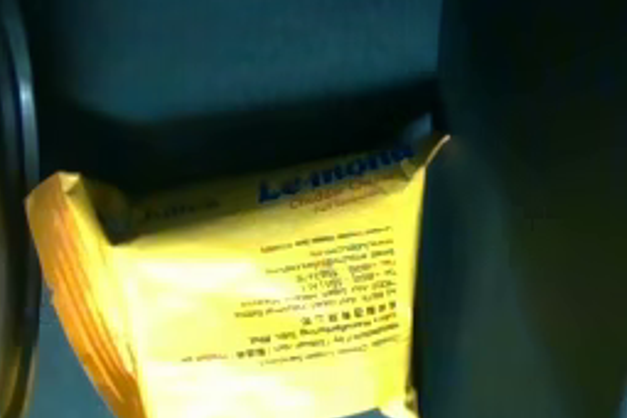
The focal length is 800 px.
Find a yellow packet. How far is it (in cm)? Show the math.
Pixel: (232, 286)
Opposite edges: (66, 329), (411, 297)
Apparent span = √((411 - 66)² + (329 - 297)²) = 346 px
True span ≈ 6.4 cm
Distance from the camera = focal length × true span / apparent span = 800 × 6.4 / 346 = 14.8 cm
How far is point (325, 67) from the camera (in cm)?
15.8
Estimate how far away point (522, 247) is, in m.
0.123
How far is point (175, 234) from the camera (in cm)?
13.8
